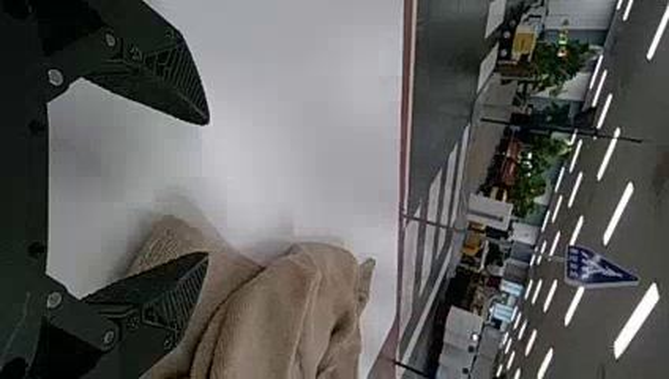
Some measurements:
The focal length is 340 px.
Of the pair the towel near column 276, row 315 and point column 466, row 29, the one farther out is point column 466, row 29.
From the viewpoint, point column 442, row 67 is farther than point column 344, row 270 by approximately 11.2 feet.
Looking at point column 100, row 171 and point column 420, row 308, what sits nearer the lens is point column 100, row 171.
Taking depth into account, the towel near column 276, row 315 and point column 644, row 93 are 27.2 feet apart.
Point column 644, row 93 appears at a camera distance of 20.1 feet.
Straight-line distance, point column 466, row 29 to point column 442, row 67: 3.6 feet.
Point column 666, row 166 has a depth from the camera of 14.5 feet.
